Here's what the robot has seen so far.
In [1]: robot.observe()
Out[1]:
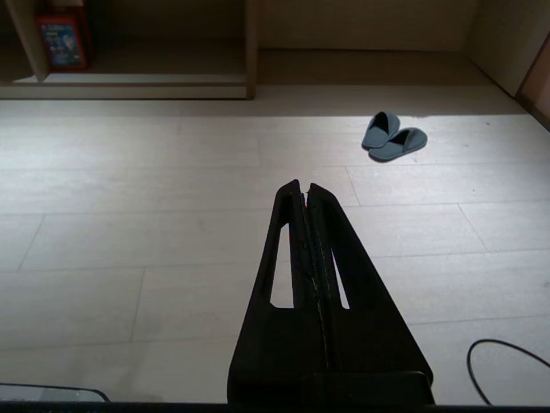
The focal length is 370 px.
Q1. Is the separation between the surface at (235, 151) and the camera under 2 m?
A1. yes

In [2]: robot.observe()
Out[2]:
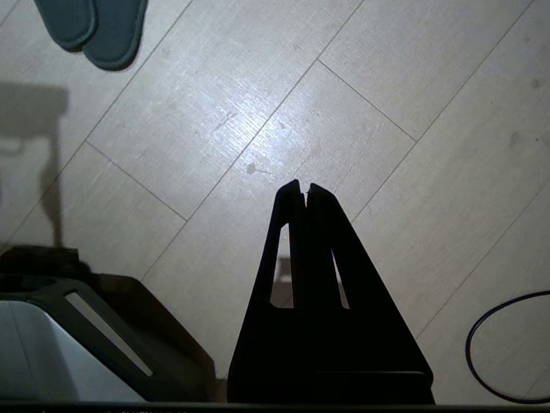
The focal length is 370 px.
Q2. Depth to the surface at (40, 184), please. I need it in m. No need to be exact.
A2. around 0.6 m

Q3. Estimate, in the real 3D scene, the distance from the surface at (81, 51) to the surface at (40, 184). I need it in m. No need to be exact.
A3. around 0.2 m

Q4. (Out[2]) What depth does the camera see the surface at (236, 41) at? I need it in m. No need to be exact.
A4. around 0.6 m

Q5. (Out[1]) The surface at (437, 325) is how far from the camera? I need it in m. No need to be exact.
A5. around 0.8 m

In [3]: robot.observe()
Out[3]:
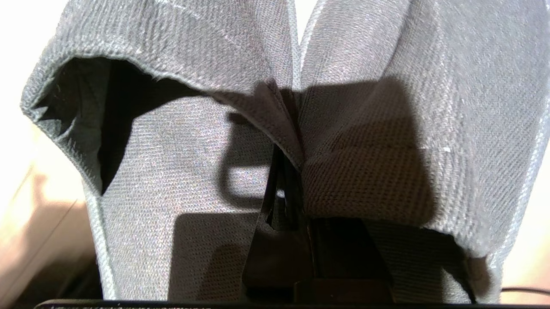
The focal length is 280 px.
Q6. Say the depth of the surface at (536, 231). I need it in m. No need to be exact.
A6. around 0.5 m

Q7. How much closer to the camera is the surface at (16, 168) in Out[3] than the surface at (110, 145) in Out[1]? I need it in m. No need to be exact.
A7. 0.8 m

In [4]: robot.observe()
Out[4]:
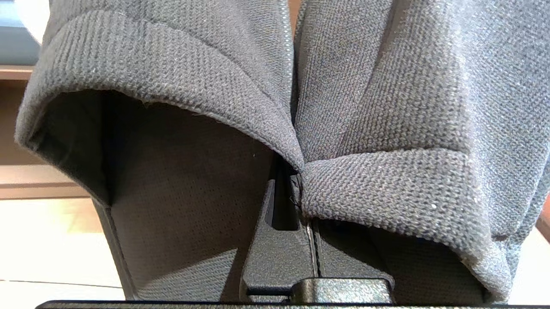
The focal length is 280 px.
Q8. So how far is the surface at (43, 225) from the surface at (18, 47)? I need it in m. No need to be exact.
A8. around 0.5 m

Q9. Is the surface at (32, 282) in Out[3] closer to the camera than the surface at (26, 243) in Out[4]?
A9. yes

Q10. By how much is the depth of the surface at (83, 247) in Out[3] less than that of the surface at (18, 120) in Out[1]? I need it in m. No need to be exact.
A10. 0.8 m

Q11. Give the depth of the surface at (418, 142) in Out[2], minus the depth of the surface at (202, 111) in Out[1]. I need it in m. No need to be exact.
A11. -0.9 m

